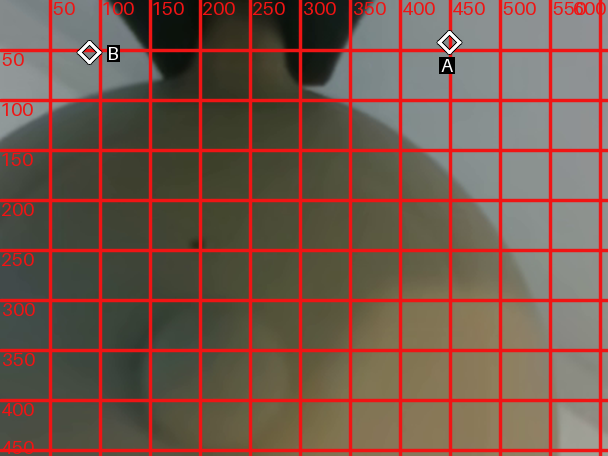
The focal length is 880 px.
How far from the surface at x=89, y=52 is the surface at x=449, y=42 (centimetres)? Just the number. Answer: 15.9
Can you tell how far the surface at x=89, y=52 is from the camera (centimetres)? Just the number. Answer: 40.1
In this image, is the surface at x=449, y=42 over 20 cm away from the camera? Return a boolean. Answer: True
